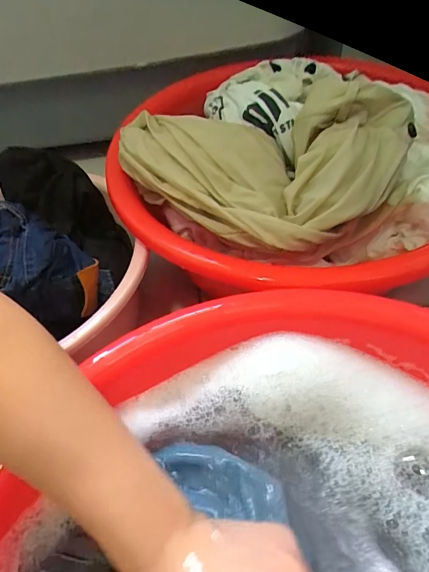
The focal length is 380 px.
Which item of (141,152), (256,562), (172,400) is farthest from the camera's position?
(141,152)

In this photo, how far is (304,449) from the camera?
32.1 cm

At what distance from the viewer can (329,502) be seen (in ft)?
0.952

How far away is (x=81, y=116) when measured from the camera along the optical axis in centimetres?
71.3

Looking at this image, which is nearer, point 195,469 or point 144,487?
point 144,487

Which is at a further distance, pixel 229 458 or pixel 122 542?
pixel 229 458

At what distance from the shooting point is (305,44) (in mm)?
726

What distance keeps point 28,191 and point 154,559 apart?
44.8 cm

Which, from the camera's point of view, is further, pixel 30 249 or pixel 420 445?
pixel 30 249

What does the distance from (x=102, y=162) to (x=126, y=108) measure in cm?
14.8

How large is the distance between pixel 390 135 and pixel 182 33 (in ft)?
1.125

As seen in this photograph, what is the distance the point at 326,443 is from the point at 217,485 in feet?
0.327

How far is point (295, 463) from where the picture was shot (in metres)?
0.312

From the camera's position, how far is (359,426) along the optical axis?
12.56 inches

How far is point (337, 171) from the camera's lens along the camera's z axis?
1.250 ft

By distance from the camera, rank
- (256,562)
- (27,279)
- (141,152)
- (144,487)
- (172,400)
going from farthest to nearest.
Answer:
1. (141,152)
2. (27,279)
3. (172,400)
4. (144,487)
5. (256,562)

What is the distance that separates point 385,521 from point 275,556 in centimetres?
13.1

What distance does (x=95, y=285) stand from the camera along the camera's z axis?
0.410 metres

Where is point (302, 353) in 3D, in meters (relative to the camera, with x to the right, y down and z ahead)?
(0.077, 0.059, 0.330)

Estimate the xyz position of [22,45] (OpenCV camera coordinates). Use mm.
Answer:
(-263, -329, 519)

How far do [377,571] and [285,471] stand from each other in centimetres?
8.6

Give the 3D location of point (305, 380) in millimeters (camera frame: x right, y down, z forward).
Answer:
(77, 80, 323)

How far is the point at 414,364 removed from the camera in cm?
33.7
